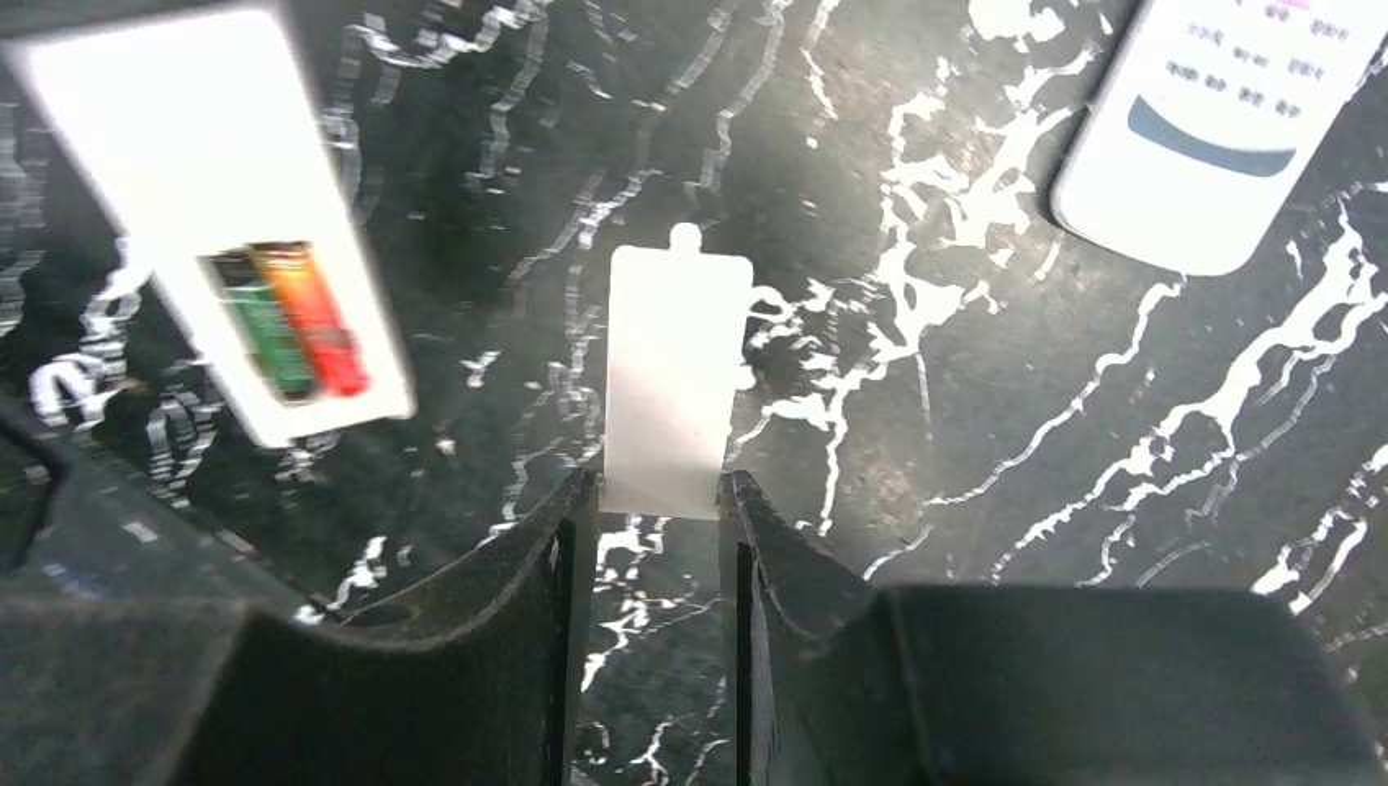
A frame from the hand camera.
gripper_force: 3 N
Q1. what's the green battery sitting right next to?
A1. It's next to the orange-red battery, inside the open compartment of the white device.

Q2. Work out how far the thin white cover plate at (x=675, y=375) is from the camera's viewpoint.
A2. Approx. 12.9 cm

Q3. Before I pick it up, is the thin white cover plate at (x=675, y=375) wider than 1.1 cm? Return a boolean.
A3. True

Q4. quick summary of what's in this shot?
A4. A dark gripper is at a small white cover on a black marbled surface, with a white device with an open battery compartment on the left and another white device with buttons at the top right.

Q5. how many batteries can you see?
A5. two batteries

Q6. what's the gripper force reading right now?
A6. The gripper force reads 3 N.

